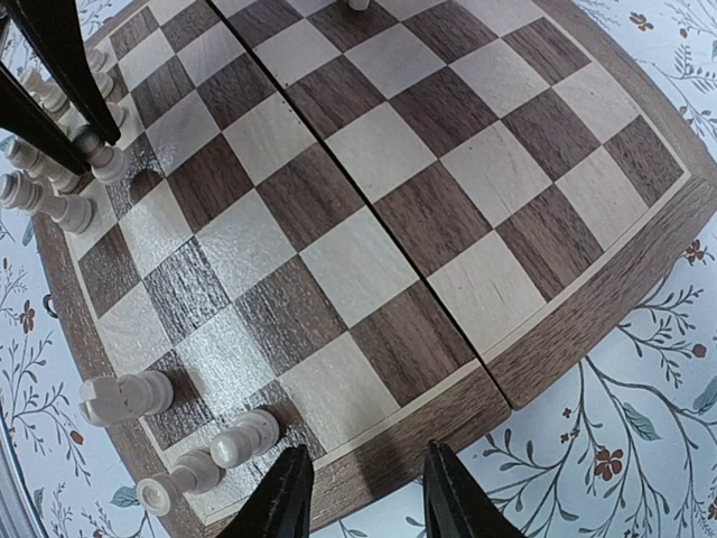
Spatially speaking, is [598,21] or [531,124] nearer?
[531,124]

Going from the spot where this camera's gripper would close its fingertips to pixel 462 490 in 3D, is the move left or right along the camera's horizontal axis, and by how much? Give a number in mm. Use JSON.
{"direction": "right", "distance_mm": 20}

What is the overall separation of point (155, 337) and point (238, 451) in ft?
0.202

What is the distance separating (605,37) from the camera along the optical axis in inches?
5.09

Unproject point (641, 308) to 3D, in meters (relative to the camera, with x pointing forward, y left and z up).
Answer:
(0.134, -0.121, -0.018)

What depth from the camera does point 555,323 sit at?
0.374ft

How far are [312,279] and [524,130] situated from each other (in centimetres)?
9.4

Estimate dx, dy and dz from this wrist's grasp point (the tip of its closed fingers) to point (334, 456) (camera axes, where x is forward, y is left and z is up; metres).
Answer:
(0.022, 0.010, -0.011)

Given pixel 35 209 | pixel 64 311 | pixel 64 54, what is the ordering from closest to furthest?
pixel 64 54 < pixel 35 209 < pixel 64 311

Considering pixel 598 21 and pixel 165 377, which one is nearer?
pixel 165 377

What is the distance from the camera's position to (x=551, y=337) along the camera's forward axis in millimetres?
113

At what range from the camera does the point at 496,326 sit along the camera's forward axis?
0.381 feet

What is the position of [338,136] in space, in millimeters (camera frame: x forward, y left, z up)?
(133, 8, 47)

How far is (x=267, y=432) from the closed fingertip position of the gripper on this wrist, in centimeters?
3.7

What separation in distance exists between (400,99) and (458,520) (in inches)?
5.22

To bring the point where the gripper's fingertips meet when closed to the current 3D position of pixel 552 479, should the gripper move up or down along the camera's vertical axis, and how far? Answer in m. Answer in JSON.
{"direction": "down", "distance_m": 0.036}

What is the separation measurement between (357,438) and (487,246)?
0.076 m

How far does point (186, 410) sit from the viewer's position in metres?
0.124

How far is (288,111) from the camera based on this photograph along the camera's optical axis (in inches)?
5.39

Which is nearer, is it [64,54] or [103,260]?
[64,54]

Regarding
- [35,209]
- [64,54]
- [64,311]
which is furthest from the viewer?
[64,311]

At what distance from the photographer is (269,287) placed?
127 millimetres

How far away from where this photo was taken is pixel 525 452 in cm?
13.1

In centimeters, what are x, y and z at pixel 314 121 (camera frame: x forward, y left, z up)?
(13.5, 1.7, 5.4)

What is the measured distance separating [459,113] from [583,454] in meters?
0.146

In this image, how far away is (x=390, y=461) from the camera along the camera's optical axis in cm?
11.3
